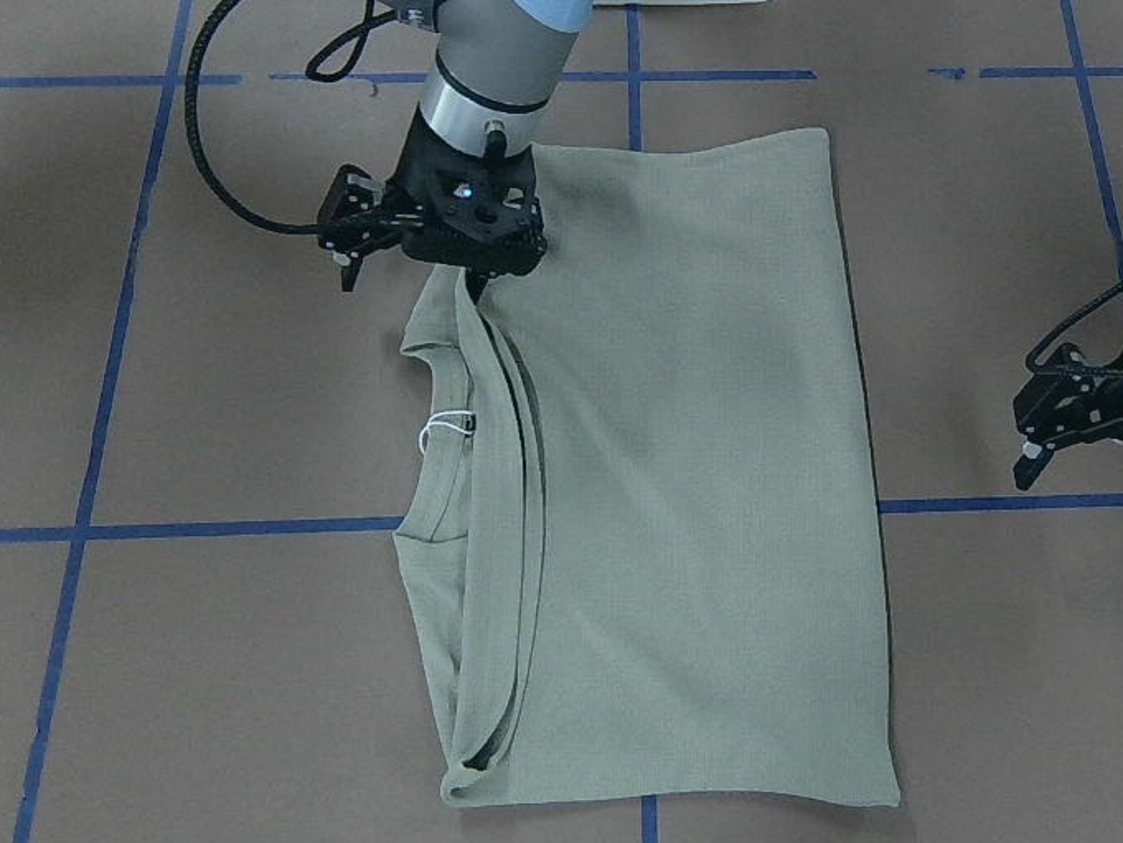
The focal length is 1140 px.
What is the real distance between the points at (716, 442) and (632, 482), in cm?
6.9
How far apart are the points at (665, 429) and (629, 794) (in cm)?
25.9
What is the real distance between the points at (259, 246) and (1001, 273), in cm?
60.1
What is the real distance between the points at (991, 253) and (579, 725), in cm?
49.4
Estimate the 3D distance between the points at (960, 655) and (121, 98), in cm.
82.0
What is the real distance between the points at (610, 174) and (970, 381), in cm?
33.3
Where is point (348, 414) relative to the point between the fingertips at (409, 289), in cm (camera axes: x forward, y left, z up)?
-0.8, 4.3, -9.4
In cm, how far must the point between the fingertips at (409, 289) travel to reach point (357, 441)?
12.0
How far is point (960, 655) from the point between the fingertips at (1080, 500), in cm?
14.1
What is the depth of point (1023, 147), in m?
0.988
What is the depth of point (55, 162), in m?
0.933
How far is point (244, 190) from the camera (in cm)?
93.0
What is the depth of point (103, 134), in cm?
95.2
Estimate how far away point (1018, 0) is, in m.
1.063
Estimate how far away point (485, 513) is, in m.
0.825
